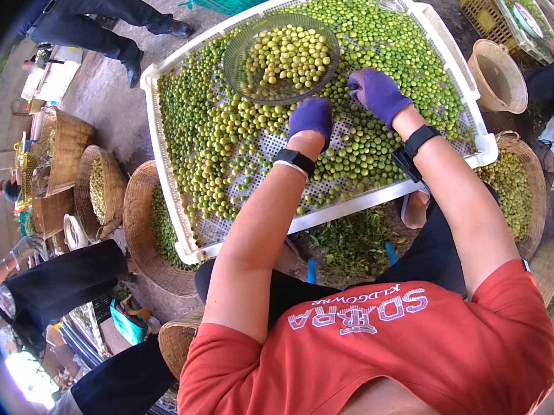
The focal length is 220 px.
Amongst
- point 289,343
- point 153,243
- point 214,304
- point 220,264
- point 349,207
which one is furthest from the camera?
point 153,243

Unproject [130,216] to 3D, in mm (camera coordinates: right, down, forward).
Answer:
(-667, 43, 826)

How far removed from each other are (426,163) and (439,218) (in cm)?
10.5

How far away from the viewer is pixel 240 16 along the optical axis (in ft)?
1.318

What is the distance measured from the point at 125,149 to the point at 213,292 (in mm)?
1175

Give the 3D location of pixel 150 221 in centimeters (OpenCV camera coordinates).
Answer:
(-63.0, 7.1, 94.6)

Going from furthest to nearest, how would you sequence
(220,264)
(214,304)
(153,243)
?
(153,243), (220,264), (214,304)

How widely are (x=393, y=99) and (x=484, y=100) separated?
0.608 metres

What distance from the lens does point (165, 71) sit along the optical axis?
51.3 centimetres

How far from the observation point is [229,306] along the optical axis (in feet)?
0.756

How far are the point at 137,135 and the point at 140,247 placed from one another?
61.4cm

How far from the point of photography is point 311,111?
13.71 inches

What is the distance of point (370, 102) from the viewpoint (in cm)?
31.0

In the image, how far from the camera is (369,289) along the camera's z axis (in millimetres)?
271

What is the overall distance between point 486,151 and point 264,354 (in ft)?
1.815

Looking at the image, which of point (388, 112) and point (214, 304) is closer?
point (214, 304)

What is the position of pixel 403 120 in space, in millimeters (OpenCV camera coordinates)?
(192, -135, 275)

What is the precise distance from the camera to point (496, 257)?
146 mm

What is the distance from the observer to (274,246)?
312 mm

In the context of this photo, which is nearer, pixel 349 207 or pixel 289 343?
pixel 289 343

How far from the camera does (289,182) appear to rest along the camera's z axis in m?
0.325

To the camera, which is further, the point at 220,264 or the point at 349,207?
the point at 349,207

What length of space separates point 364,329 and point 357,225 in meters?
0.554
